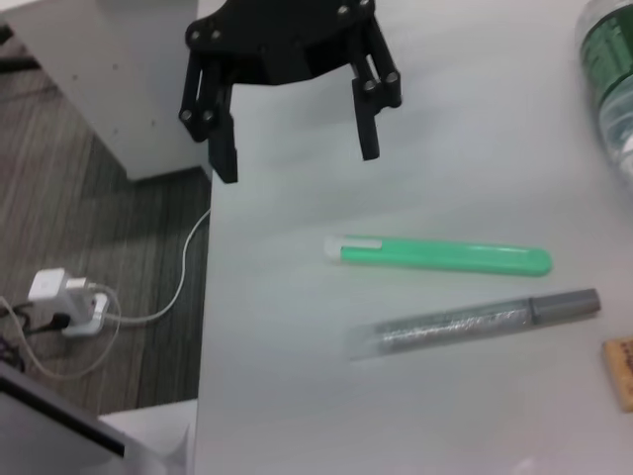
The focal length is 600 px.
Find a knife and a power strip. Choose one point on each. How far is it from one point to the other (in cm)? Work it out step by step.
Knife: pixel (440, 257), depth ≈ 34.0 cm
Power strip: pixel (60, 297), depth ≈ 127.6 cm
Offset in the image plane ≈ 63.1 cm
Depth offset = 127.6 - 34.0 = 93.6 cm
Distance = √(offset in the image plane² + depth offset²) = √(63.1² + 93.6²) = 112.9 cm
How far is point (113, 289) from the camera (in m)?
1.45
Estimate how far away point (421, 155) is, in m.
0.40
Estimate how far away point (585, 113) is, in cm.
38.2
